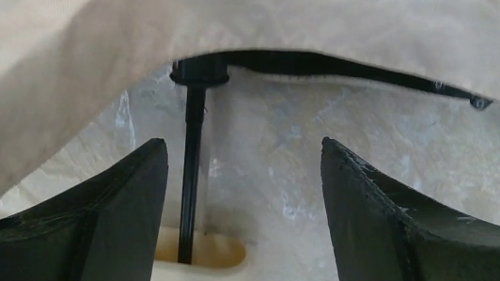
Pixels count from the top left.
Can you tell how far the thin dark shaft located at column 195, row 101 is from the camera?
a) 15.2 cm
b) 29.0 cm
c) 55.2 cm
d) 8.0 cm
a)
Does reaching the thin dark shaft mean moving the hand left or right?
a) left
b) right
a)
